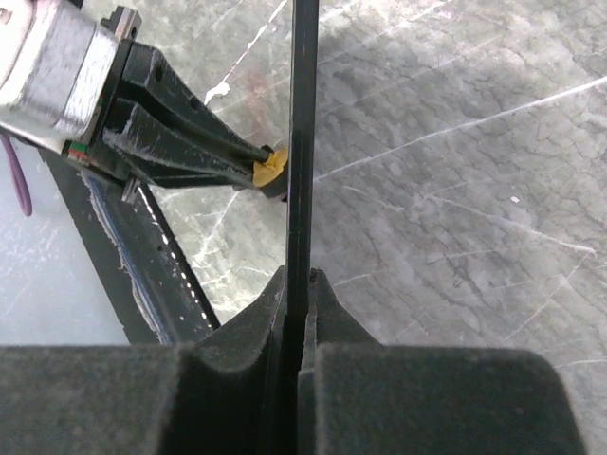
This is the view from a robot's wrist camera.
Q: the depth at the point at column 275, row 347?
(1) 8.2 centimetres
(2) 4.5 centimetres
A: 1
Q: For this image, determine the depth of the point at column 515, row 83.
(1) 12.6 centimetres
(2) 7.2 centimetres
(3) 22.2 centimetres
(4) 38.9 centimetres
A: 3
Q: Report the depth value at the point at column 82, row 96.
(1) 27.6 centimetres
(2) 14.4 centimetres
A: 2
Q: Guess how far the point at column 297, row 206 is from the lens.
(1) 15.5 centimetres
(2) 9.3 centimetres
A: 2
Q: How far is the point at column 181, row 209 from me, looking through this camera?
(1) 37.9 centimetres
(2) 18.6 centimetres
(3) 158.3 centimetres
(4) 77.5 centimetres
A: 1
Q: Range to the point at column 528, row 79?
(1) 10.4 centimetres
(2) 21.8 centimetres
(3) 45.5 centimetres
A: 2
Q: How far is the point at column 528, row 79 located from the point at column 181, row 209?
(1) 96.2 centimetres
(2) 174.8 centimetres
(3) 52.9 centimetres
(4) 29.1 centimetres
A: 4
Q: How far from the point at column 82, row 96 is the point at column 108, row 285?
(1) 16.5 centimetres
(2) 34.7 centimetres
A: 2
